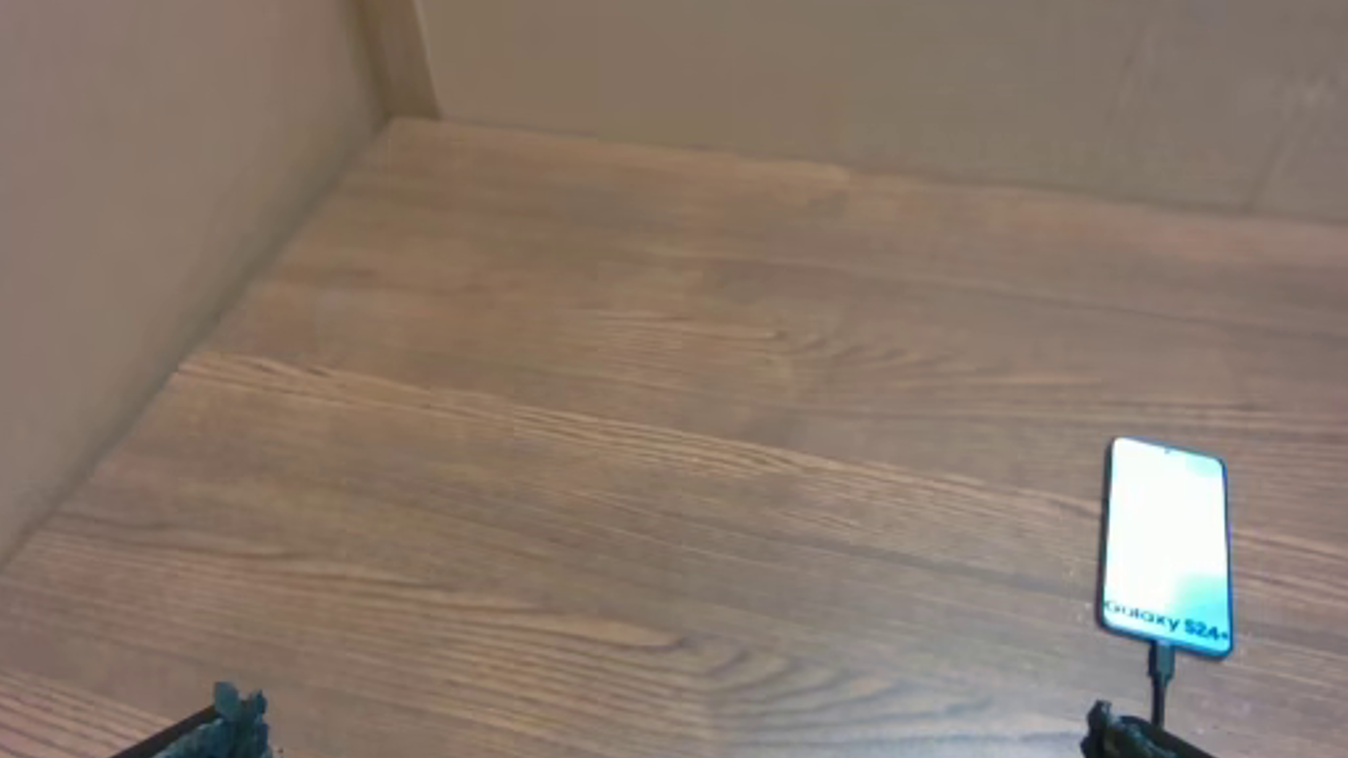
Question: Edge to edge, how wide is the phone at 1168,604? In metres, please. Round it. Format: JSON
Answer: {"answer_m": 0.08}

